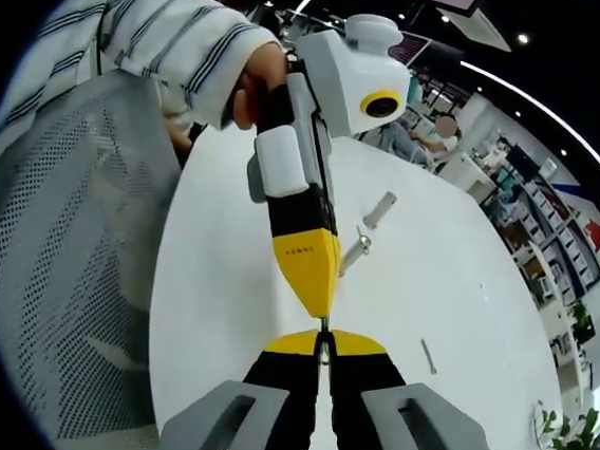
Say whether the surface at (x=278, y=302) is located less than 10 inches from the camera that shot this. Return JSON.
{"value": true}
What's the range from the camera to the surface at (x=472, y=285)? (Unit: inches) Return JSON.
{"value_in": 14.2}
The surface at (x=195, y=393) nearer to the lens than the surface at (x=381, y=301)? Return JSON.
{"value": true}
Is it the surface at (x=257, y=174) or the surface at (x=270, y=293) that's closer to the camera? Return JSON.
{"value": "surface at (x=257, y=174)"}
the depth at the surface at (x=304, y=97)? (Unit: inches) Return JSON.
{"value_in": 4.2}
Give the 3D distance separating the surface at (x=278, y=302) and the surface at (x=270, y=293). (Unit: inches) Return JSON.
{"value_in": 0.5}
